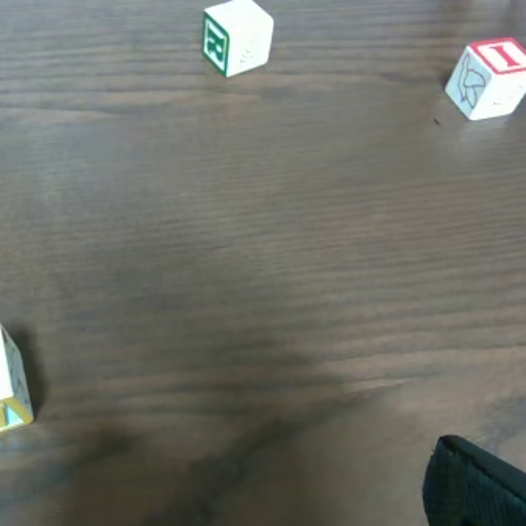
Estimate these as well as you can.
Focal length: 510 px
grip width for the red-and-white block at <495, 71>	0.04 meters
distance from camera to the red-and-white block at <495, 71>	0.27 meters
